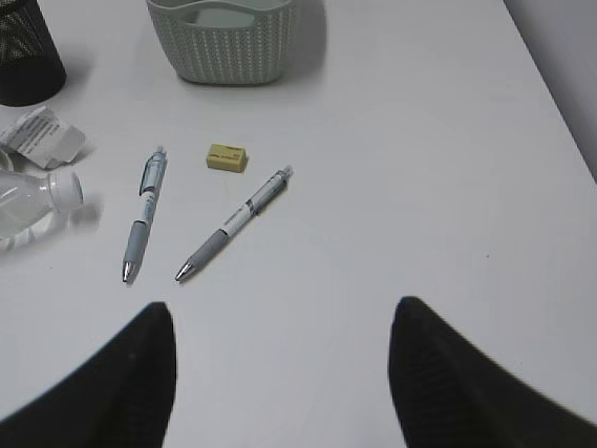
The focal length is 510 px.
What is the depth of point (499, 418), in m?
0.073
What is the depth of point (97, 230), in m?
0.425
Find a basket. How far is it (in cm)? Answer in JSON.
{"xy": [237, 42], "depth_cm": 48.9}
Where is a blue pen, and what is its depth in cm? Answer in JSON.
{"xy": [155, 167], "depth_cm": 45.8}
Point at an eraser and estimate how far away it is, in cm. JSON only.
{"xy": [226, 157], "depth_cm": 46.2}
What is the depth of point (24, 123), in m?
0.446
